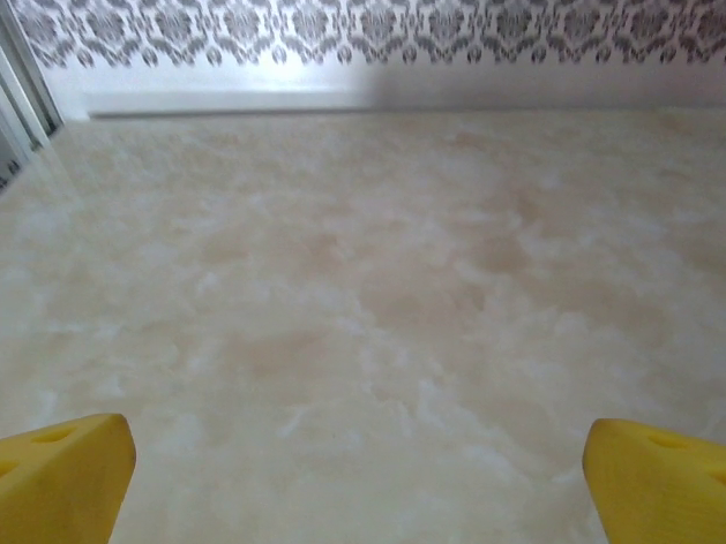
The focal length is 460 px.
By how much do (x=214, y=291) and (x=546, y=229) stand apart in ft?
0.704

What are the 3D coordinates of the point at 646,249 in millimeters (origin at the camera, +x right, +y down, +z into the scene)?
(180, -14, 288)

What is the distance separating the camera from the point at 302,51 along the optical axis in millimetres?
412

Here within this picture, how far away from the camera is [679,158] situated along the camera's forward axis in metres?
0.368

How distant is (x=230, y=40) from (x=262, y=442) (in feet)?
1.178

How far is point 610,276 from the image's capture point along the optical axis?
0.887ft

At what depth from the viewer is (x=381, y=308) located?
0.252 meters

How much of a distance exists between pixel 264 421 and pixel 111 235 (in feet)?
0.587

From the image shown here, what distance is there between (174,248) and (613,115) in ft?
1.314

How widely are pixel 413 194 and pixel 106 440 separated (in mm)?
276

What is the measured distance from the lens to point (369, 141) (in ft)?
1.270

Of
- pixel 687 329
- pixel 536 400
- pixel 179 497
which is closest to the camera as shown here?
pixel 179 497

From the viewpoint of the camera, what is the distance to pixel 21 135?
41.7cm

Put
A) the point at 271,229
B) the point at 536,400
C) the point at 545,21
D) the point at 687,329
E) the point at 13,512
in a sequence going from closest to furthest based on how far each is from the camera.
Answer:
the point at 13,512 < the point at 536,400 < the point at 687,329 < the point at 271,229 < the point at 545,21

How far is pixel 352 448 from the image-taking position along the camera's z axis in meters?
0.194

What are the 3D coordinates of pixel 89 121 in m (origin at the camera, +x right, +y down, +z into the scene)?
(-0.255, -0.140, 0.415)

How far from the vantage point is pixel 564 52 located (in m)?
0.418

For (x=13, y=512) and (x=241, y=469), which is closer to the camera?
(x=13, y=512)

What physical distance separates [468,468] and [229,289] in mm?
158

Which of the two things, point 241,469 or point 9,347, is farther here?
point 9,347

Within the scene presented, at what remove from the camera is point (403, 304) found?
254mm

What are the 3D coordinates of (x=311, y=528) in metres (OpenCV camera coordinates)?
(-0.020, 0.098, 0.172)

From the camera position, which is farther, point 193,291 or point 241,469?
point 193,291
